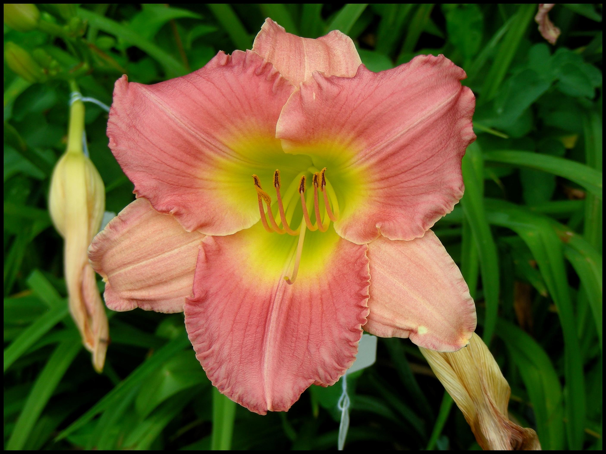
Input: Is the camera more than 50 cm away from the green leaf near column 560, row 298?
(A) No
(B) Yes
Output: (A) No
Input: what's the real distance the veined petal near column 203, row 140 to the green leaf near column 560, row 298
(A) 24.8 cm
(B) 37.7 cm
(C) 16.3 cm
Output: (C) 16.3 cm
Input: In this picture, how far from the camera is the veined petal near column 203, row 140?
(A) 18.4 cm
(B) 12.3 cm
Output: (A) 18.4 cm
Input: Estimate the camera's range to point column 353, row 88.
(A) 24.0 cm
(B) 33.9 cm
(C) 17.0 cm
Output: (C) 17.0 cm
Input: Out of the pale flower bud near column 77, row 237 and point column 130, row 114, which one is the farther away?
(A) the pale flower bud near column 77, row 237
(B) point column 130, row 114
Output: (A) the pale flower bud near column 77, row 237
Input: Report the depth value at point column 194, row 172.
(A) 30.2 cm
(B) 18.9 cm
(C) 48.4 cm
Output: (B) 18.9 cm
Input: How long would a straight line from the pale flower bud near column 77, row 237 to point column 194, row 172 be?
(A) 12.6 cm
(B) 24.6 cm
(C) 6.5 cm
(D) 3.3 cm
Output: (C) 6.5 cm
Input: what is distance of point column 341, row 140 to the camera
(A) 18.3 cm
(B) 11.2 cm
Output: (A) 18.3 cm
